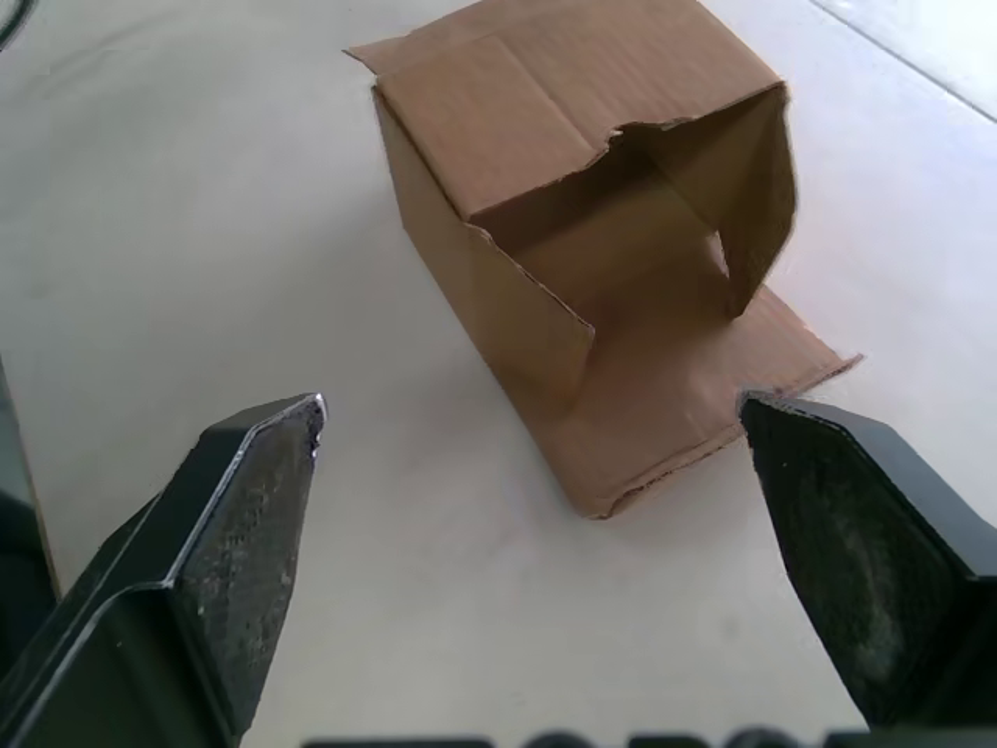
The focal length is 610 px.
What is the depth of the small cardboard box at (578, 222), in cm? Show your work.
True span: about 12.5 cm
Edge pixels: (448, 301), (786, 98)
Span in the image = sqrt((786 - 448)^2 + (301 - 98)^2) = 394 px
Depth = focal length * true span / span in the image = 610 * 12.5 / 394 = 19.4 cm
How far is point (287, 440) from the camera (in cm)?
8.4
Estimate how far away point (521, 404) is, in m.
0.210
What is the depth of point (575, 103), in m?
0.191
